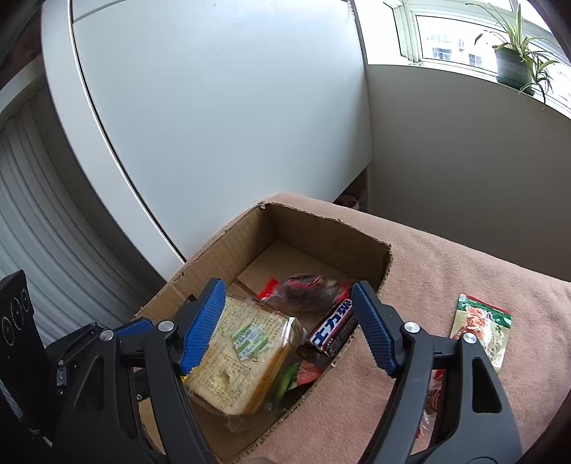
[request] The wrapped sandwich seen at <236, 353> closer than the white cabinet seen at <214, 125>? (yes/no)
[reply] Yes.
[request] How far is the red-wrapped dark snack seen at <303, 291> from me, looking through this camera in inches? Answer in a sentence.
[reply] The scene depth at the red-wrapped dark snack seen at <303, 291> is 7.9 inches.
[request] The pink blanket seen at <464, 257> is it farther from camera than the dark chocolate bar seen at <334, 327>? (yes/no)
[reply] Yes.
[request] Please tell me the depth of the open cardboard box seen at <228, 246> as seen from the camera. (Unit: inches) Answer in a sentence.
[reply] Judging by eye, the open cardboard box seen at <228, 246> is 9.7 inches from the camera.
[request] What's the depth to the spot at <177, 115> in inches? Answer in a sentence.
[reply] The spot at <177, 115> appears at a camera distance of 8.6 inches.
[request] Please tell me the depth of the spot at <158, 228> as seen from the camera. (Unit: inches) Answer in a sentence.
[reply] The distance from the camera to the spot at <158, 228> is 9.6 inches.
